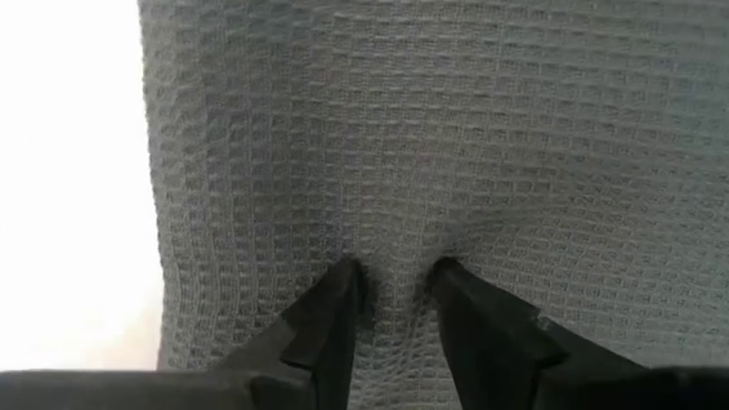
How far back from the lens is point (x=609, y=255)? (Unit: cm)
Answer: Approx. 11.6 cm.
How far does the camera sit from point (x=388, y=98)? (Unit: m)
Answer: Approx. 0.100 m.
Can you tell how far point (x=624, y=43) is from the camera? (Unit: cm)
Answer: Approx. 10.0 cm.
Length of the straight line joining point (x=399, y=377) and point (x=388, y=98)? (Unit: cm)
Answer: Approx. 7.8 cm.
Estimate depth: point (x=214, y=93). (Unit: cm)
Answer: Approx. 9.6 cm.
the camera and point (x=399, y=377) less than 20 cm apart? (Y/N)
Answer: Y.
